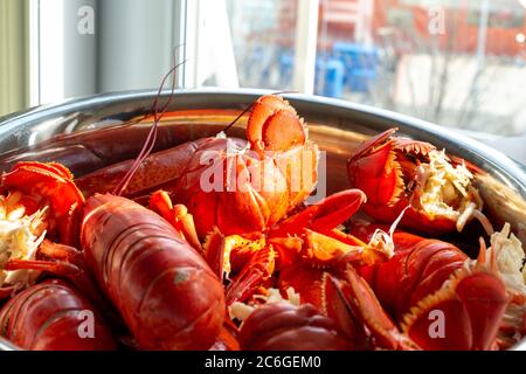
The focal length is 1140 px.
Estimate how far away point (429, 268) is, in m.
0.801
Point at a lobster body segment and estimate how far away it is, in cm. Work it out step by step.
Position in the image: (152, 276)
Opposite edges: (89, 199), (209, 346)
Apparent size = √((209 - 89)² + (346 - 199)²) = 190 px
Real size ≈ 12.1 cm
Depth = focal length × real size / apparent size = 1140 × 12.1 / 190 = 72.6 cm
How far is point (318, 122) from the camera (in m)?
0.962
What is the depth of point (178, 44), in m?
1.209
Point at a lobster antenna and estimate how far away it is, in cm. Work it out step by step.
Position in the image: (151, 131)
Opposite edges: (118, 195), (185, 60)
Apparent size = √((185 - 118)² + (195 - 60)²) = 151 px
Real size ≈ 12.4 cm
Depth = focal length × real size / apparent size = 1140 × 12.4 / 151 = 93.6 cm
